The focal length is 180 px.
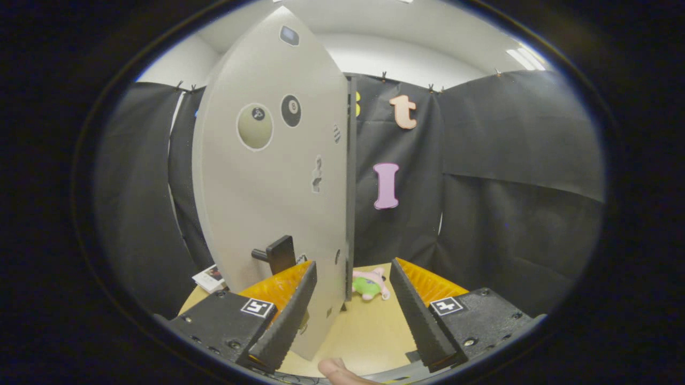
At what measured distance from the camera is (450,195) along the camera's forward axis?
1.06 m

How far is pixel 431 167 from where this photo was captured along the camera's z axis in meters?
1.05

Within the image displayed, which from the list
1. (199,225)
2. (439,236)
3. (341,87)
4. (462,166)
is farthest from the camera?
(439,236)

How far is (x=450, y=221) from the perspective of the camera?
3.502 feet

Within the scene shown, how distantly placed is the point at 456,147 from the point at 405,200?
53.6cm

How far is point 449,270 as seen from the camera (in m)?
1.04

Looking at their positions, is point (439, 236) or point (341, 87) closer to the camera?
point (341, 87)

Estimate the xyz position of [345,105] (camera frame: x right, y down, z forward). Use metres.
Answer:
(-0.006, -0.270, 0.379)

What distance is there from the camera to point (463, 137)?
34.39 inches

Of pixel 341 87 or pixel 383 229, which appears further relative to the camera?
pixel 383 229

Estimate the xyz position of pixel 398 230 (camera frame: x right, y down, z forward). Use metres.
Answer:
(0.333, 0.232, 1.110)

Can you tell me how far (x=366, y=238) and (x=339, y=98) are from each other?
3.041 ft

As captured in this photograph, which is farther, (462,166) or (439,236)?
(439,236)

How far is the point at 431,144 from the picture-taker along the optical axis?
1.02 meters

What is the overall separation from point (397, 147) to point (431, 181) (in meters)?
0.35

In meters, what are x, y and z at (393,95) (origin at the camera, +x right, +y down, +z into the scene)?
(0.287, -0.760, 0.905)

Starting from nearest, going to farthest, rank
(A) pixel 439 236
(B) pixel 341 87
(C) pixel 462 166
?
(B) pixel 341 87, (C) pixel 462 166, (A) pixel 439 236

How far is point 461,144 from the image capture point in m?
0.90

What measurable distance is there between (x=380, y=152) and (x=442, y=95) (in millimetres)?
736

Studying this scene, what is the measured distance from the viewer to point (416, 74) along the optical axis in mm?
897

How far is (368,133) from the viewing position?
36.90 inches

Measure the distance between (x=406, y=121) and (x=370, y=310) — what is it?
118.9 cm

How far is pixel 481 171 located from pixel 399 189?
21.44 inches
